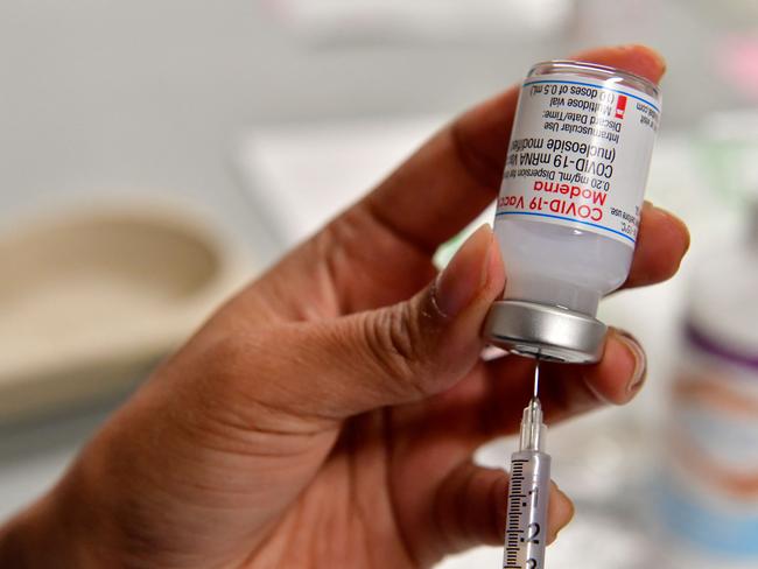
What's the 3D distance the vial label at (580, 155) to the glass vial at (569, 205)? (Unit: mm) 8 millimetres
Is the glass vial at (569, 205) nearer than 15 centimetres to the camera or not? no
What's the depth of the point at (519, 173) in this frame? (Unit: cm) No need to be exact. 23 centimetres
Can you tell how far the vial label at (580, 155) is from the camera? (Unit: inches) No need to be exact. 9 inches
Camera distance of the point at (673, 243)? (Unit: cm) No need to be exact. 25 centimetres
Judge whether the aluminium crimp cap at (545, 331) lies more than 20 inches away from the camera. no
